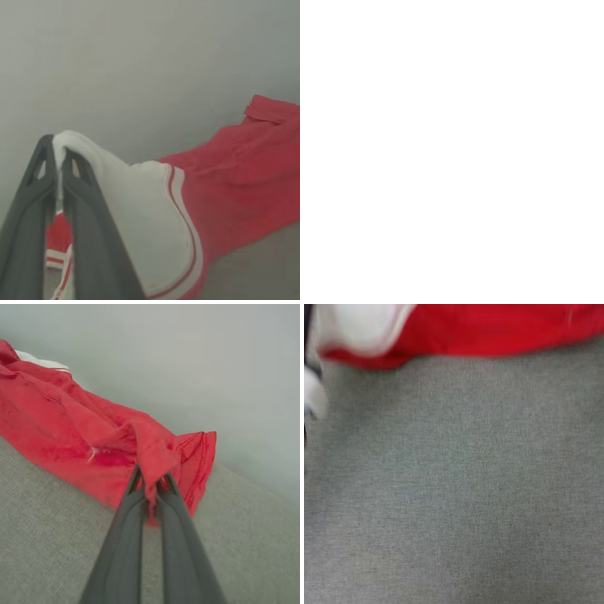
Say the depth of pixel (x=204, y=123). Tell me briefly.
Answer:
I'd estimate 58.4 centimetres.
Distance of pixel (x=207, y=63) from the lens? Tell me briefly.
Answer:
Depth: 51.0 centimetres.
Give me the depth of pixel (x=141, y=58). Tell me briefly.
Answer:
I'd say 43.8 centimetres.
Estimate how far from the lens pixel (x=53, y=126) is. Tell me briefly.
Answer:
It's roughly 42.4 centimetres from the lens.
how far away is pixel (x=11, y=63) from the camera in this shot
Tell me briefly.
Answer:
Looks like 34.0 centimetres.
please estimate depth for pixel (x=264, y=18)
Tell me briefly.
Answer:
It's about 51.8 centimetres away.
